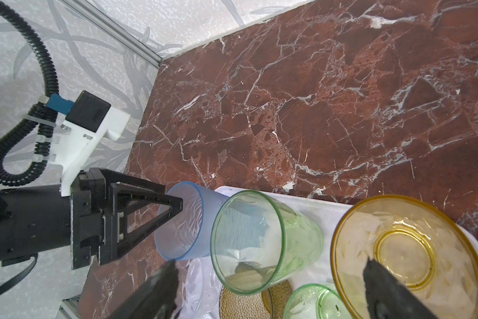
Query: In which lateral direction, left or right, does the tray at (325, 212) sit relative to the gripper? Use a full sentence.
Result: The lateral correction needed for the tray is to the right.
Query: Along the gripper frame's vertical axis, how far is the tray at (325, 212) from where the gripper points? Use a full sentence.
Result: For the arm to point straight at the tray at (325, 212), its up/down shift in the end effector's frame is 127 mm down.
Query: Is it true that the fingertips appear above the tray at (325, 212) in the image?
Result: No.
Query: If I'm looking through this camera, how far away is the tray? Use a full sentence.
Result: The scene depth at the tray is 307 mm.
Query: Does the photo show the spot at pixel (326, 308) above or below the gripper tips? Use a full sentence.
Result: The spot at pixel (326, 308) appears below the gripper tips in the photo.
